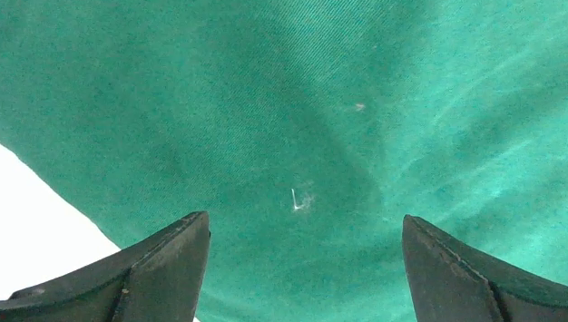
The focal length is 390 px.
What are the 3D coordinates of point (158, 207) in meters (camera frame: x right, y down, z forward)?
(-0.054, 0.020, 0.173)

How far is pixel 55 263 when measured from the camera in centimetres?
20.6

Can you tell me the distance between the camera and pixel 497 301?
0.071 metres

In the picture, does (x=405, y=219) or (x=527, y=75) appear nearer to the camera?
(x=527, y=75)

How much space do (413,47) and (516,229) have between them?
96 mm

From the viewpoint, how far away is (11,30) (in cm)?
13.4

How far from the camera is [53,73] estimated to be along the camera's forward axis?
14.1 centimetres

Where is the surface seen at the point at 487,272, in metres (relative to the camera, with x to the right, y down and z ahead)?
(0.045, 0.025, 0.083)

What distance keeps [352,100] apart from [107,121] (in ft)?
0.297

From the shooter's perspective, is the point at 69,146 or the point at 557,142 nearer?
the point at 557,142

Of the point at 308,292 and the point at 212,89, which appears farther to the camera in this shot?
the point at 308,292

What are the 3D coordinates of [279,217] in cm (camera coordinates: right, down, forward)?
(-0.1, 2.4, 16.6)

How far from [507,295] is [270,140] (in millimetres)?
96

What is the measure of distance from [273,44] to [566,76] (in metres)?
0.098

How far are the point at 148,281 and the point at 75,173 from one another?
0.299 ft

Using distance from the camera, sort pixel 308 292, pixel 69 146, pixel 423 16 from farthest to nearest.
pixel 308 292 > pixel 69 146 > pixel 423 16

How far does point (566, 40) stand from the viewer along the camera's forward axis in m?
0.118

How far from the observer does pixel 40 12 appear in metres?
0.129

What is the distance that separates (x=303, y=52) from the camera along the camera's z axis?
0.127 meters

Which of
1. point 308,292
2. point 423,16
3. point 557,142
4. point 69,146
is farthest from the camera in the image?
point 308,292

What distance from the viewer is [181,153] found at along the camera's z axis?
6.09 inches

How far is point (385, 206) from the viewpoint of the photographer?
0.160 metres

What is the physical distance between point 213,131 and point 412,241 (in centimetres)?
8.1
